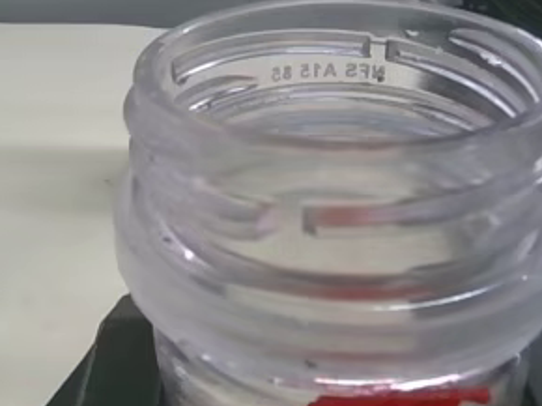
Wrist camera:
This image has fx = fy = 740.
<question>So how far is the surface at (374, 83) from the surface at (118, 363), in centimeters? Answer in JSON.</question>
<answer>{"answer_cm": 3.6}</answer>
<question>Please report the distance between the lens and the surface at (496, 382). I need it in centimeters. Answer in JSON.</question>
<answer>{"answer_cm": 5.9}</answer>
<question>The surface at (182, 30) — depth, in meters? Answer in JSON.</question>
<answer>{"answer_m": 0.068}</answer>
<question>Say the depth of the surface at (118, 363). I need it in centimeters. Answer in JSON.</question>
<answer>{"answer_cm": 6.6}</answer>
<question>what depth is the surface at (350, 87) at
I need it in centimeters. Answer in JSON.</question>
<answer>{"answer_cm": 7.4}</answer>
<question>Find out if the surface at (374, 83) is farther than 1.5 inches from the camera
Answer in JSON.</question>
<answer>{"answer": true}</answer>
